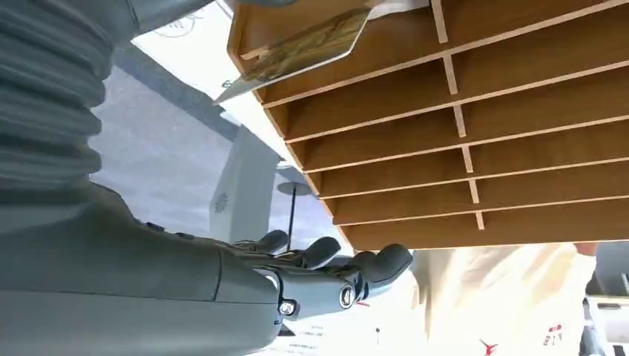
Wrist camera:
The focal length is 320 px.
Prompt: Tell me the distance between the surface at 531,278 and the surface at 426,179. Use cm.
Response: 66.3 cm

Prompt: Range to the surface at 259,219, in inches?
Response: 54.5 in

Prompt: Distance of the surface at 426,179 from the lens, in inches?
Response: 7.5 in

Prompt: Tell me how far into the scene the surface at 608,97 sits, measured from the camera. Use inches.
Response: 5.6 in

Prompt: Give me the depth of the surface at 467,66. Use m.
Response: 0.154 m

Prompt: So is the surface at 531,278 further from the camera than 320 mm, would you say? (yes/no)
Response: yes

